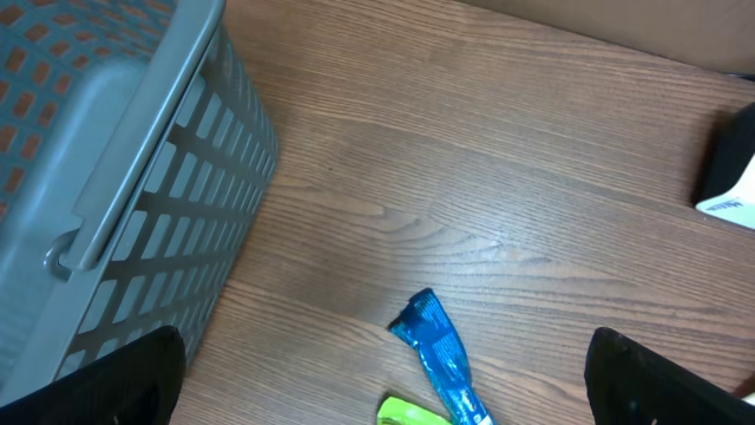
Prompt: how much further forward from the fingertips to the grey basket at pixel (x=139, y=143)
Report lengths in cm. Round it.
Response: Around 8 cm to go.

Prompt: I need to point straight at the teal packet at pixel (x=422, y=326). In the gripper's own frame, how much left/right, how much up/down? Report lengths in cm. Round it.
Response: The gripper should go 4 cm to the right and 20 cm down.

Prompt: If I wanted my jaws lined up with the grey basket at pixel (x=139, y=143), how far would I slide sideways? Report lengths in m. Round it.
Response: From here, 0.09 m to the left.

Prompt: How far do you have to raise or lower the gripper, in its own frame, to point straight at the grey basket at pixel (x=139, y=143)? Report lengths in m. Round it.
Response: It's 0.03 m up in the gripper's frame.

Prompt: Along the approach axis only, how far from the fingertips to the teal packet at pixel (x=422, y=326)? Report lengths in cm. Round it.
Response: Estimated 22 cm.

